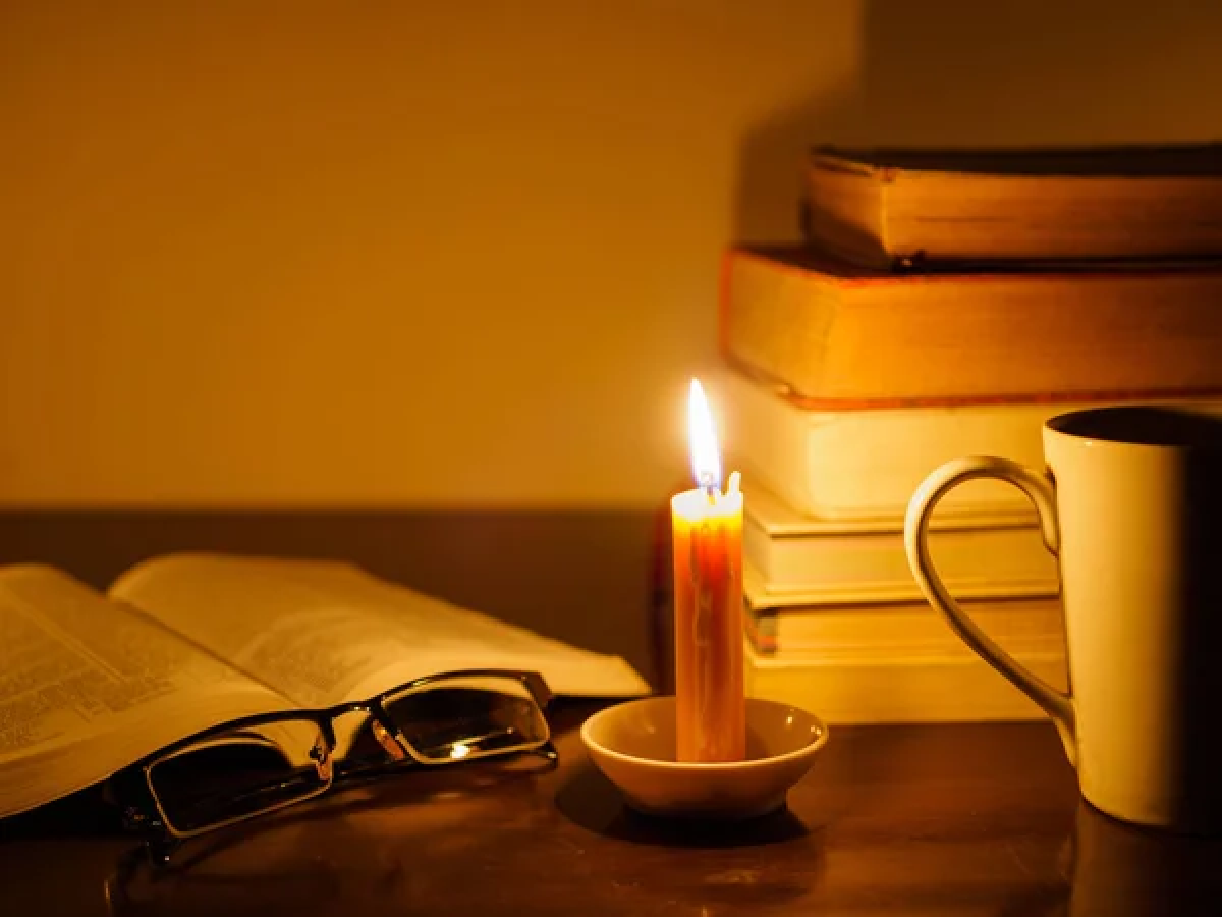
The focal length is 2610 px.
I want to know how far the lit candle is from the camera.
77.8 cm
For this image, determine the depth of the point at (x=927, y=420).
85.2 cm
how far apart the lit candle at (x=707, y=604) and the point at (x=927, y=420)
11.9 cm
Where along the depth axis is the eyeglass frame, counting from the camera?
81.7 cm
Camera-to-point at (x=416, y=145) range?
110.7 cm
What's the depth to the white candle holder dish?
77.1 cm
